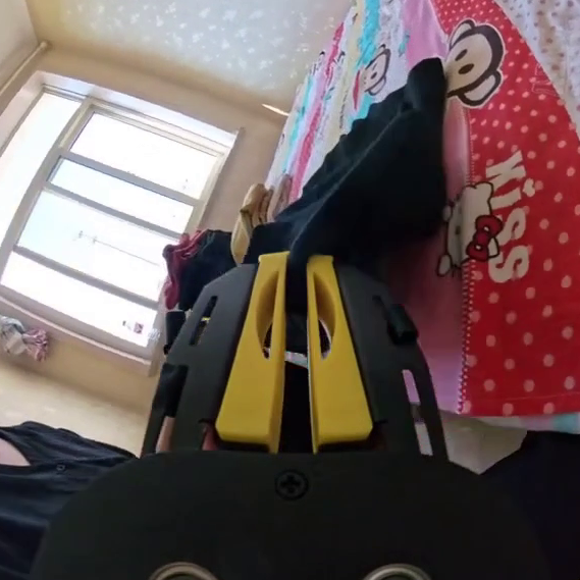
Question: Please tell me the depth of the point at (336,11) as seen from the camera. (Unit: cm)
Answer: The camera is 98.4 cm from the point at (336,11).

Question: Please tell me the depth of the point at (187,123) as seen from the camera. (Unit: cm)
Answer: The camera is 179.1 cm from the point at (187,123).

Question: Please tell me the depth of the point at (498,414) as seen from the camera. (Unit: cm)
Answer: The camera is 14.0 cm from the point at (498,414).

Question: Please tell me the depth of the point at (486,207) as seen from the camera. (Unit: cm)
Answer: The camera is 18.4 cm from the point at (486,207).

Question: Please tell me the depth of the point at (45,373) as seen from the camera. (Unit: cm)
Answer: The camera is 129.2 cm from the point at (45,373).

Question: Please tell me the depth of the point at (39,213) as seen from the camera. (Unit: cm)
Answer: The camera is 148.4 cm from the point at (39,213).

